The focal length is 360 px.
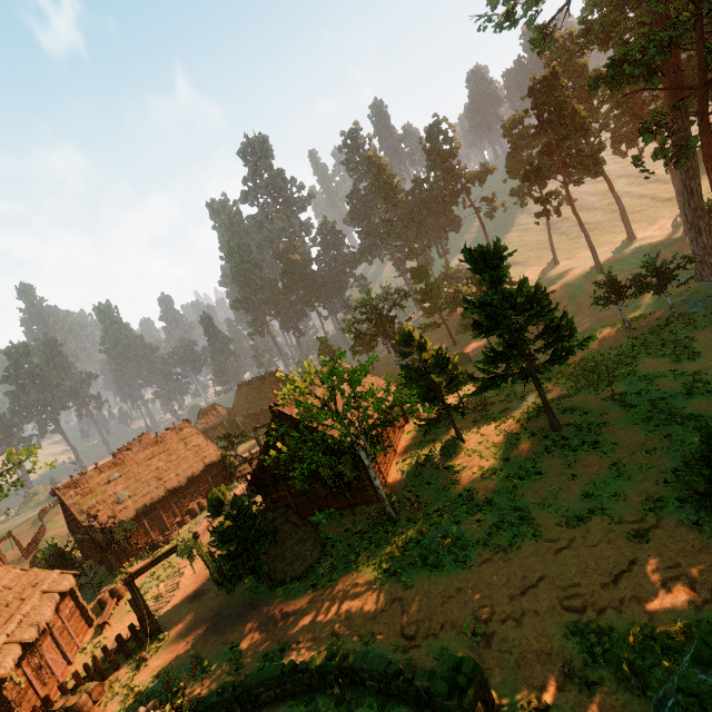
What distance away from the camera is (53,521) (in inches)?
2076

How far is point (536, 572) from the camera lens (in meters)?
13.3

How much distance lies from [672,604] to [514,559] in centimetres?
495

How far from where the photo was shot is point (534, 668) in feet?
35.4

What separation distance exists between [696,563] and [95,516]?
3566 cm

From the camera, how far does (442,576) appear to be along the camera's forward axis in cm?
1498

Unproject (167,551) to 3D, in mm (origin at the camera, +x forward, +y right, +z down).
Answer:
(19453, -10304, 10669)

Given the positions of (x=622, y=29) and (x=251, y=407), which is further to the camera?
(x=251, y=407)

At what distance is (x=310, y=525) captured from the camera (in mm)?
20469

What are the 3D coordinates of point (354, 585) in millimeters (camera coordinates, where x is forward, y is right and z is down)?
(16688, -78, 10769)

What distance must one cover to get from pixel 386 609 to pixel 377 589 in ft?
3.39

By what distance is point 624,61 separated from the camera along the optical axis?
24.0 metres

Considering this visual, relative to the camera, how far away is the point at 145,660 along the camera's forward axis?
17250 mm

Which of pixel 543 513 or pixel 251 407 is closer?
pixel 543 513

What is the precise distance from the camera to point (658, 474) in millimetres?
14688

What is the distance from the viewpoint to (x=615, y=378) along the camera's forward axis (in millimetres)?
22531

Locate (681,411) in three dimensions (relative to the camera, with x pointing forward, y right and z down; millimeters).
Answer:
(17250, 15768, 2668)

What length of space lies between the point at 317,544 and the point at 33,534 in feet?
177

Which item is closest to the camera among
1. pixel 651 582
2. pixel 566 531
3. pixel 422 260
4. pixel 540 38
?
pixel 651 582

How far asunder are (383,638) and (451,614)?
284cm

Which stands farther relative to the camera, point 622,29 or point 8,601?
point 622,29

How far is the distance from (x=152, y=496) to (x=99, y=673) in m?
16.3

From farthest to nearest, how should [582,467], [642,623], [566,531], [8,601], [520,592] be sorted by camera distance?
[8,601] > [582,467] > [566,531] > [520,592] > [642,623]
